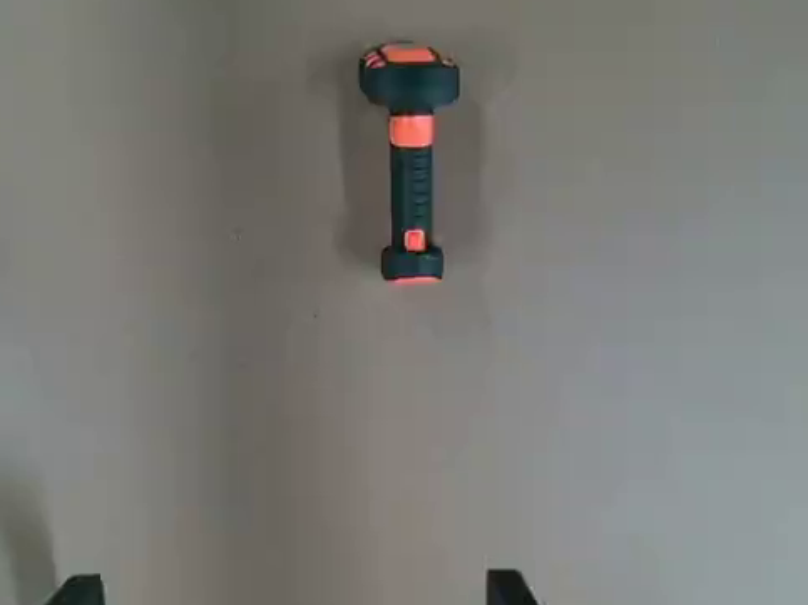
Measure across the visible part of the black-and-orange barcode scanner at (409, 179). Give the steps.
Actual size ≈ 17.8 cm
Endpoints: (409, 42), (409, 283)
Apparent size = 283 - 42 = 241 px
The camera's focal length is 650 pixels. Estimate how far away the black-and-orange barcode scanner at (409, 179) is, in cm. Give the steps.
Distance from the camera = focal length · actual size / apparent size = 650 · 17.8 / 241 = 48.0 cm
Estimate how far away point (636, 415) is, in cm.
58.0
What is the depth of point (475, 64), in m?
0.527
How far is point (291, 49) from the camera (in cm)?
52.7
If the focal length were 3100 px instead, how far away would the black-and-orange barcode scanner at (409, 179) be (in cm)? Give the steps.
Distance from the camera = focal length · actual size / apparent size = 3100 · 17.8 / 241 = 229.0 cm
